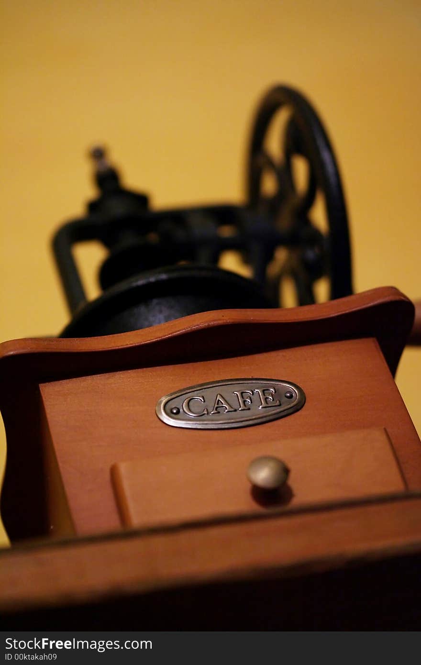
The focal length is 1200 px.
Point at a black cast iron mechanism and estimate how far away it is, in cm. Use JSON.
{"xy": [201, 235], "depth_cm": 55.1}
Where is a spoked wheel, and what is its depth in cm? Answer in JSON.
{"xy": [296, 199], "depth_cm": 52.9}
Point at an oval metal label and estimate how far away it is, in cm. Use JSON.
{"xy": [230, 404], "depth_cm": 35.1}
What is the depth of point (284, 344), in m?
0.368
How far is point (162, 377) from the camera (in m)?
0.356
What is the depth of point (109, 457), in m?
0.338
